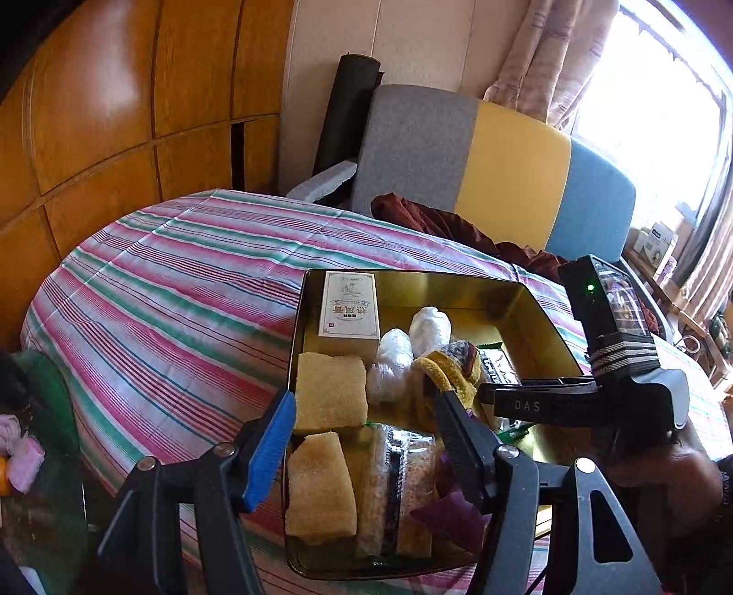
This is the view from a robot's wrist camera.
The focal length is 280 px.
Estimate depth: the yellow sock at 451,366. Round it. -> About 22 cm
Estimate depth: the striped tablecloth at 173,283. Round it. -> About 32 cm
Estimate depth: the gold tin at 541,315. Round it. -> About 29 cm
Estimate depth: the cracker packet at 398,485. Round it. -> About 16 cm
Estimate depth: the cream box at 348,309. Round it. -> About 25 cm
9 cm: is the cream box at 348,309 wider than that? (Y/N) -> N
